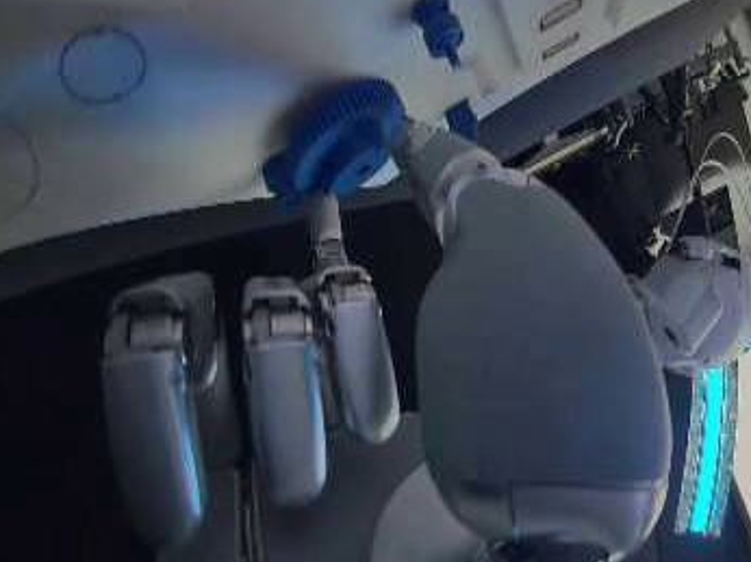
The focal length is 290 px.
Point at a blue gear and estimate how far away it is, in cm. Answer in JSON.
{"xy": [348, 135], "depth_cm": 12.1}
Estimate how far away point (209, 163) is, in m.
0.114
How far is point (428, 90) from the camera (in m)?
0.153
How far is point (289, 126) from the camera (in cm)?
12.4
